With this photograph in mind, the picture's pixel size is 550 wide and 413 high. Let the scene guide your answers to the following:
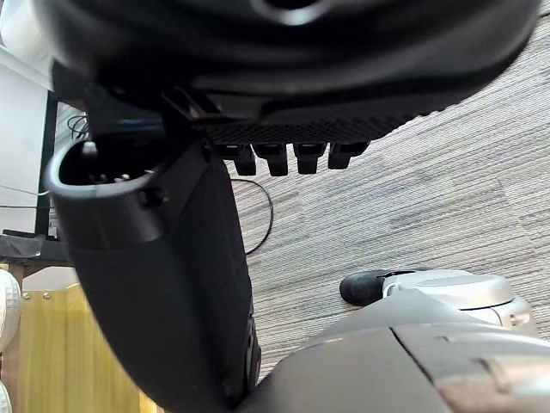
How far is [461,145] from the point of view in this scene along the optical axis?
0.529m

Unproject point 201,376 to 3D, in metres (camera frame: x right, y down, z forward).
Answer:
(-0.017, 0.036, 0.055)

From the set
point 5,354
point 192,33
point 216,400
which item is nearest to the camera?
point 192,33

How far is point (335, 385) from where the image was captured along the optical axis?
0.236 ft

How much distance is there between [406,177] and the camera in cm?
55.5

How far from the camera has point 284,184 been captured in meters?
0.672

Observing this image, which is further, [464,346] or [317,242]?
[317,242]

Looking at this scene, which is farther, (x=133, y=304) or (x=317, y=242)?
(x=317, y=242)

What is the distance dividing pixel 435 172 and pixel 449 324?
0.526 meters

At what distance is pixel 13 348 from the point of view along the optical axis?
0.750ft

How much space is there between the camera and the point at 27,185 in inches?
40.69

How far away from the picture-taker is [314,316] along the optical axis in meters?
0.568

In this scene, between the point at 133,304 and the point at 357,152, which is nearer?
the point at 133,304

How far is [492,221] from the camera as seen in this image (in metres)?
0.480

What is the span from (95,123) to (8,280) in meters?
0.310

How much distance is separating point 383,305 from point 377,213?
1.414 feet

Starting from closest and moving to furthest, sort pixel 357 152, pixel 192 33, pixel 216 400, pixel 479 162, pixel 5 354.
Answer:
pixel 192 33 → pixel 216 400 → pixel 357 152 → pixel 5 354 → pixel 479 162

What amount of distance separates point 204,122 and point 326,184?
58.4 cm

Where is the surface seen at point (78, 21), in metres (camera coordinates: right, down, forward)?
(-0.029, -0.027, 0.036)

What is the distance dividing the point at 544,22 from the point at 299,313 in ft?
2.689

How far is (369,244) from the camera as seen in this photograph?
55.4 cm

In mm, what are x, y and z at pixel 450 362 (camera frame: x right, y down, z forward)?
(46, 41, 69)

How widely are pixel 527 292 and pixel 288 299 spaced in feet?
1.451
